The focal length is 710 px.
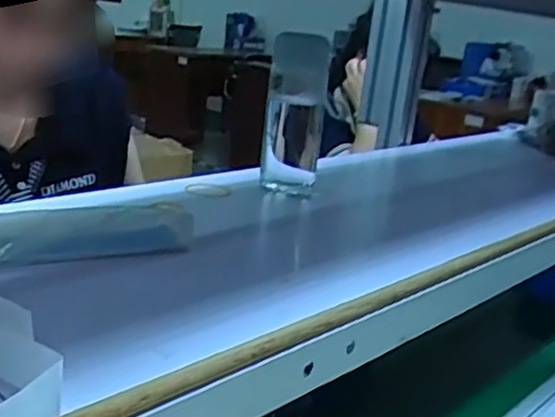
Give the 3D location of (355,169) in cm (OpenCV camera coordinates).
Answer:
(11.8, -5.9, 108.6)

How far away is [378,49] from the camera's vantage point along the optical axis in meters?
1.10

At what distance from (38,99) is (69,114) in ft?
0.16

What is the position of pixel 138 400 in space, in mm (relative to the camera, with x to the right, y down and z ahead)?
(-69, 94, 347)

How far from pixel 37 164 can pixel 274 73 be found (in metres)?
0.42

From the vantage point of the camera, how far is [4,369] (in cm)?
34.3

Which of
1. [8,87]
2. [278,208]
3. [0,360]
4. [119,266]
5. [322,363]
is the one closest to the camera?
[0,360]

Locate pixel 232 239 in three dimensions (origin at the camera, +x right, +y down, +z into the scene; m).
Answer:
(-0.046, 0.032, 0.734)

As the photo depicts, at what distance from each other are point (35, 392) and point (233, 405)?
0.17 metres

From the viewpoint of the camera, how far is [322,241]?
3.655 feet

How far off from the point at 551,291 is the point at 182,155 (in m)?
1.89

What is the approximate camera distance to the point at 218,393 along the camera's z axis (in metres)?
0.44

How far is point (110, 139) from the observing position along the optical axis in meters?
1.05

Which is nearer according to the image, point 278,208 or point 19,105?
point 278,208

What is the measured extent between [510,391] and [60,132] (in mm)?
812

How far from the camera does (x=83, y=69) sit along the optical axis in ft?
3.30

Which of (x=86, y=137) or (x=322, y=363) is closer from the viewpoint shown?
(x=322, y=363)

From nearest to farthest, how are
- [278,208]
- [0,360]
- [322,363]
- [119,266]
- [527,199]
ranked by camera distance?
[0,360] → [322,363] → [119,266] → [278,208] → [527,199]

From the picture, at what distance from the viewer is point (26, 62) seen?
0.95 meters

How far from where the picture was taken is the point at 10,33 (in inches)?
36.72

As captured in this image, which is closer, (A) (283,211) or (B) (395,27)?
(A) (283,211)

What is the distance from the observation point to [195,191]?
2.323 feet

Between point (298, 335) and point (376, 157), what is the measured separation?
0.68 m
